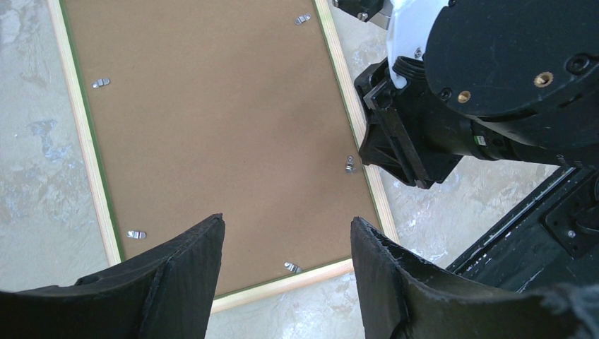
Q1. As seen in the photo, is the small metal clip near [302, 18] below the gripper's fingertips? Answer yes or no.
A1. No.

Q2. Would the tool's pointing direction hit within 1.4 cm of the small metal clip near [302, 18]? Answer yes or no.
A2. No

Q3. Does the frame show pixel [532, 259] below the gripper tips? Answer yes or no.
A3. Yes.

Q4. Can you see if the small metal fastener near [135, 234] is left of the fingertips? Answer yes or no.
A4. Yes

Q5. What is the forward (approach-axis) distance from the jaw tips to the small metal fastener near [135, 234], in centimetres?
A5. About 10.2 cm, forward only.

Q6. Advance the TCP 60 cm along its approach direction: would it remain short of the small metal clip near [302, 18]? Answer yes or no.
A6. No

